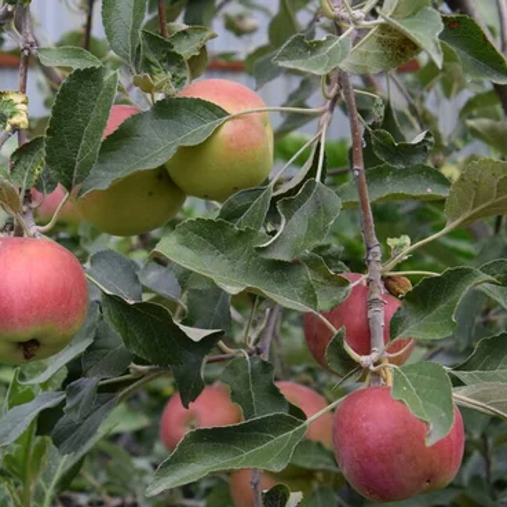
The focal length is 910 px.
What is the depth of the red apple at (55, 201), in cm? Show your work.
Opposite edges: (36, 213), (79, 213)
Real size ≈ 4.8 cm
Size in pixels = 79 − 36 = 43 px
Depth = focal length × real size / size in pixels = 910 × 4.8 / 43 = 101.6 cm
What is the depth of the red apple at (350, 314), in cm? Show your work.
Opposite edges: (305, 340), (411, 340)
Real size ≈ 7.2 cm
Size in pixels = 411 − 305 = 106 px
Depth = focal length × real size / size in pixels = 910 × 7.2 / 106 = 61.8 cm
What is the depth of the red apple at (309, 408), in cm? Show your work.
Opposite edges: (291, 381), (329, 448)
Real size ≈ 7.7 cm
Size in pixels = √((329 − 291)² + (448 − 381)²) = 77 px
Depth = focal length × real size / size in pixels = 910 × 7.7 / 77 = 91.0 cm
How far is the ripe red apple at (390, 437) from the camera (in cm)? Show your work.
Opposite edges: (332, 443), (464, 443)
Real size ≈ 8.2 cm
Size in pixels = 464 − 332 = 132 px
Depth = focal length × real size / size in pixels = 910 × 8.2 / 132 = 56.5 cm
